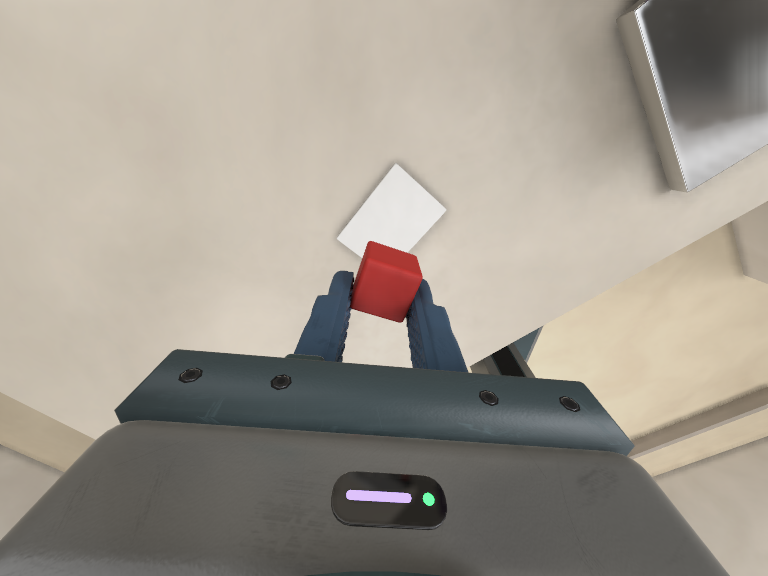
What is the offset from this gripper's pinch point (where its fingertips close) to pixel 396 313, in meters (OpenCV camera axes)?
(0.008, 0.011, -0.024)

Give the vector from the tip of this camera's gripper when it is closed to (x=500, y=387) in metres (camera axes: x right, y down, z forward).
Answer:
(0.032, 0.025, -0.089)

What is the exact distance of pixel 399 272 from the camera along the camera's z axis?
0.130 metres

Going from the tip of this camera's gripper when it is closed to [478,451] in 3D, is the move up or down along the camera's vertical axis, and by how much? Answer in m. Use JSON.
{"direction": "down", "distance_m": 0.032}

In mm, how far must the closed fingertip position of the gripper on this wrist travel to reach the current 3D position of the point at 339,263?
314

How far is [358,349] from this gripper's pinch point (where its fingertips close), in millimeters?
406

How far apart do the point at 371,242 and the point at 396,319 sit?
0.136 feet

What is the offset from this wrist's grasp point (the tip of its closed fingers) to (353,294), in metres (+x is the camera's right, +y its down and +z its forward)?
(-0.012, 0.002, -0.027)

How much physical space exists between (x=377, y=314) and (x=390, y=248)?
0.035 meters

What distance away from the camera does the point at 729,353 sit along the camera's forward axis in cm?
157.8

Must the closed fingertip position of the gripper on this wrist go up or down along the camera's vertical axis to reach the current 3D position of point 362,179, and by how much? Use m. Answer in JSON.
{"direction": "up", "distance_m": 0.155}

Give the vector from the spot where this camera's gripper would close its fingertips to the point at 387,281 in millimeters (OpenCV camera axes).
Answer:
(4, -4, -32)

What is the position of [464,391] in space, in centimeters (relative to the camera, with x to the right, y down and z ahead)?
(2.0, 2.6, 7.2)

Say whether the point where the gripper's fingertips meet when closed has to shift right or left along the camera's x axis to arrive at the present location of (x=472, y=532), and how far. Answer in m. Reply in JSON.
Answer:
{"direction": "right", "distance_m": 0.016}

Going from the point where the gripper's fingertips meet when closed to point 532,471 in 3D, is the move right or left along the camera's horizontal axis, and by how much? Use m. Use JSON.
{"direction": "right", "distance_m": 0.030}

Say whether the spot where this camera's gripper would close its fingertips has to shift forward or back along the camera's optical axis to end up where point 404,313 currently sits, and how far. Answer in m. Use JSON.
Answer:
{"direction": "back", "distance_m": 0.024}

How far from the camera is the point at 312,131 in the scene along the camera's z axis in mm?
379

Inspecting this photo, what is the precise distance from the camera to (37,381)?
22.84 inches

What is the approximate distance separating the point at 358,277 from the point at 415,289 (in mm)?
27

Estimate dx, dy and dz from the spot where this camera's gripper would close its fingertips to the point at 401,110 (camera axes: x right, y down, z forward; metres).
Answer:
(0.025, -0.229, 0.205)
